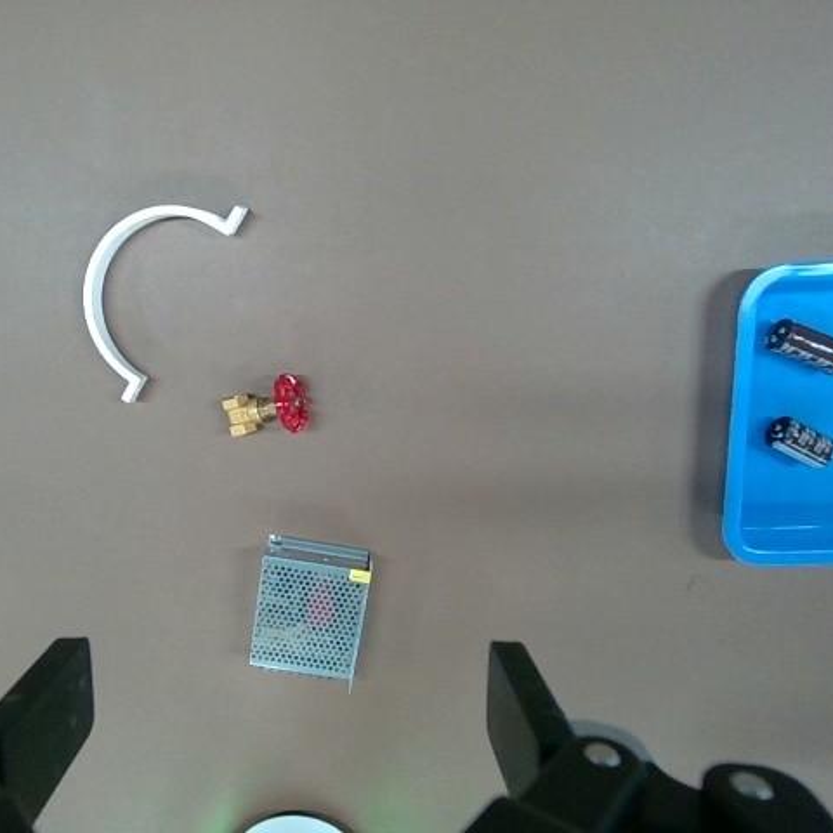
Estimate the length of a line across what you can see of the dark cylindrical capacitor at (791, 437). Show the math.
True size ≈ 5.8 cm
Endpoints: (769, 425), (831, 459)
Size in the image = √((831 − 769)² + (459 − 425)²) = 71 px
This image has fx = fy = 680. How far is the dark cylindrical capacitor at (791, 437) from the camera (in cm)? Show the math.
Distance from the camera = focal length × true size ÷ size in the image = 680 × 5.8 ÷ 71 = 55.5 cm
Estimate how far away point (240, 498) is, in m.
0.636
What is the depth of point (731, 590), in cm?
63.5
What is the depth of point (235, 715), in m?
0.677
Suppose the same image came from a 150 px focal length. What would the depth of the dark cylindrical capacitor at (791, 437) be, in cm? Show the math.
Distance from the camera = focal length × true size ÷ size in the image = 150 × 5.8 ÷ 71 = 12.3 cm
